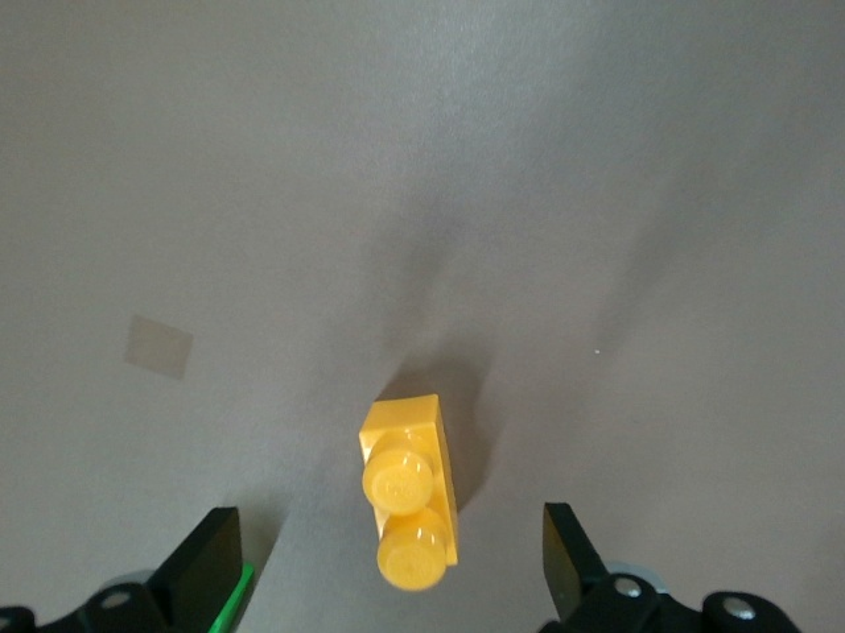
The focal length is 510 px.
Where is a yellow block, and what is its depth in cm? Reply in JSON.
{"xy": [405, 480], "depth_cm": 18.6}
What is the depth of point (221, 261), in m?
0.227
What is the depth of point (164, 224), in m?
0.225
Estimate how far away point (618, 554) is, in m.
0.242
